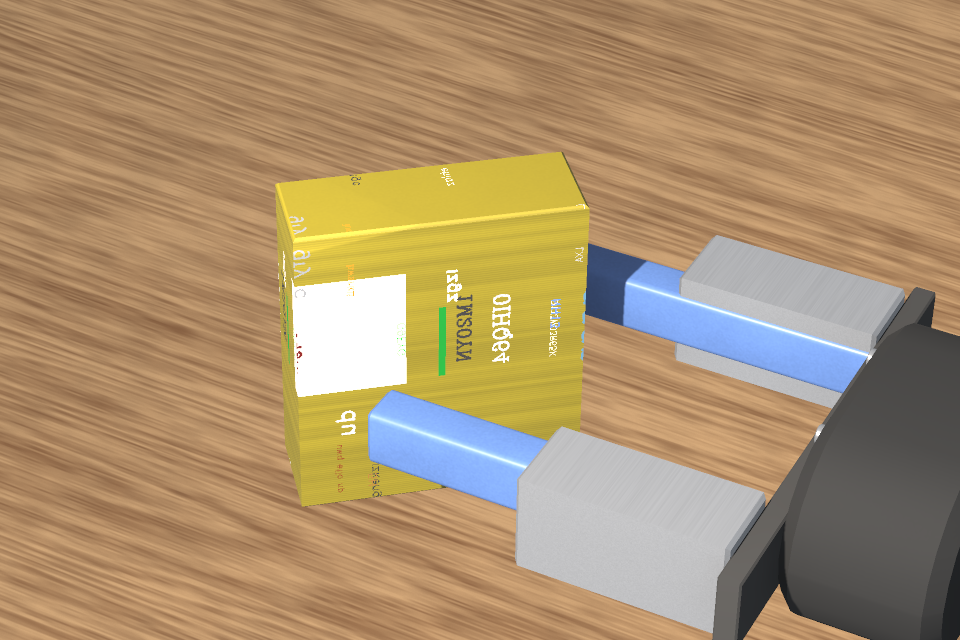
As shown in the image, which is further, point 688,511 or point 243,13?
point 243,13

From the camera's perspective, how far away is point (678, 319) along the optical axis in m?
0.698

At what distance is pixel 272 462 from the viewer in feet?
6.726

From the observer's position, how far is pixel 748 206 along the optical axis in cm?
219.4

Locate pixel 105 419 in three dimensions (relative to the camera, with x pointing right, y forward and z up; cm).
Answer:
(-29.0, 207.7, -7.7)

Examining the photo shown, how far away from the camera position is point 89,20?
7.658 ft

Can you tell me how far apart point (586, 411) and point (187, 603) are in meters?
0.342

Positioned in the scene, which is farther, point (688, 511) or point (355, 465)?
point (355, 465)

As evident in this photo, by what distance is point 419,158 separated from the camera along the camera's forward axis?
2232mm

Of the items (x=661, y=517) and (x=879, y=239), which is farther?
(x=879, y=239)

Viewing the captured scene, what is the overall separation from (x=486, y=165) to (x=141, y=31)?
5.527ft

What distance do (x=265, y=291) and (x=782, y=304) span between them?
1.489 metres

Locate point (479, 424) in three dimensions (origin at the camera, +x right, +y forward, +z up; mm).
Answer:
(0, 650, -25)

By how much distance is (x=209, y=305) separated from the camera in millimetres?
2143

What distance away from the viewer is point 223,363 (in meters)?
2.108

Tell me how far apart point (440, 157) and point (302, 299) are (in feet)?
5.167

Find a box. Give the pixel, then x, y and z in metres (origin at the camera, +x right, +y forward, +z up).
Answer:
(427, 307), at (-0.013, 0.672, 0.003)

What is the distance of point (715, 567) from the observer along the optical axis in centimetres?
60.9
